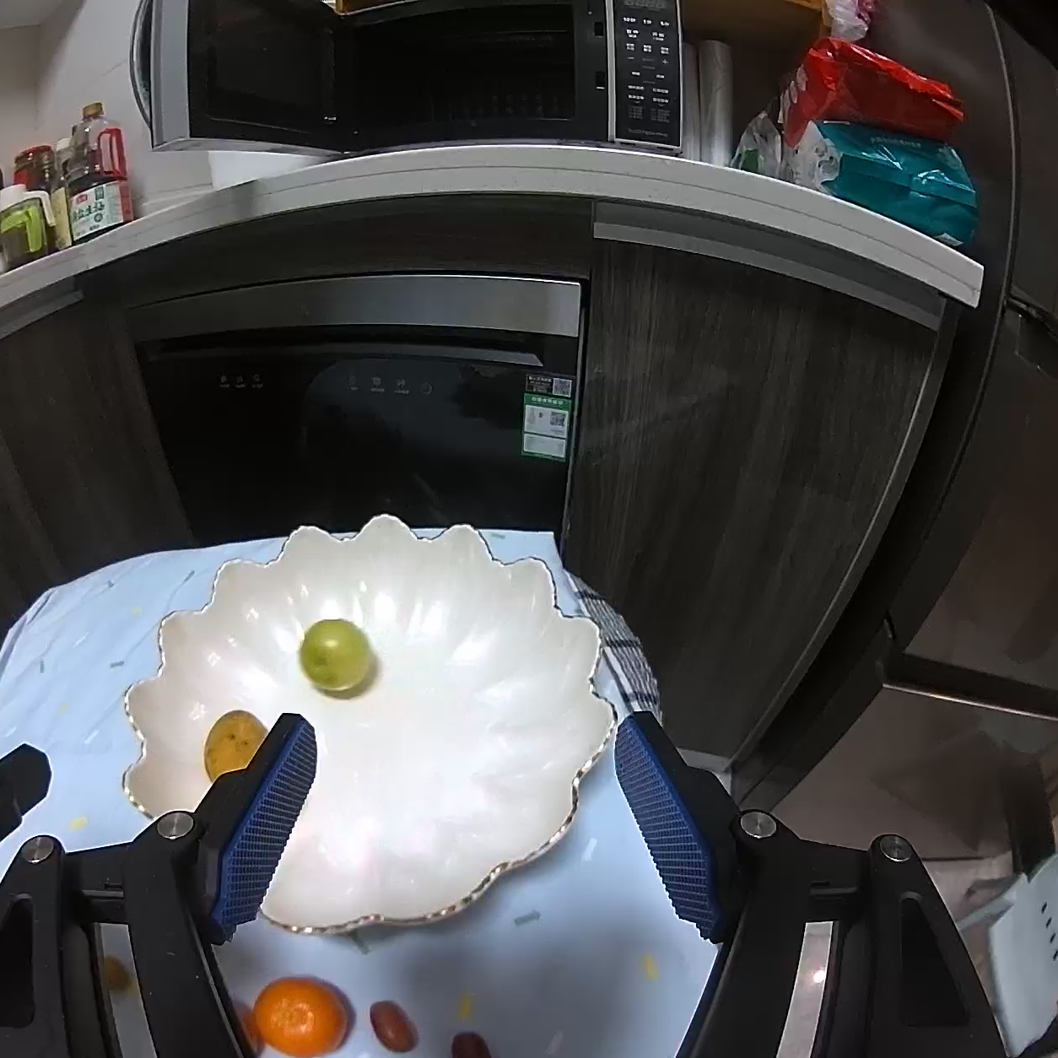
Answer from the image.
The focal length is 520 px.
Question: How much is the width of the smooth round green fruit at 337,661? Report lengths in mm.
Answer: 47 mm

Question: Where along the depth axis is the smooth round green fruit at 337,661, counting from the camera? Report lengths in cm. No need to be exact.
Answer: 32 cm

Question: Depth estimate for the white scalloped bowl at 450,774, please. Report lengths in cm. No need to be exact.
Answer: 30 cm

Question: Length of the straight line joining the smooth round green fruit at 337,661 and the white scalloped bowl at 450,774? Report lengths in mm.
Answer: 101 mm

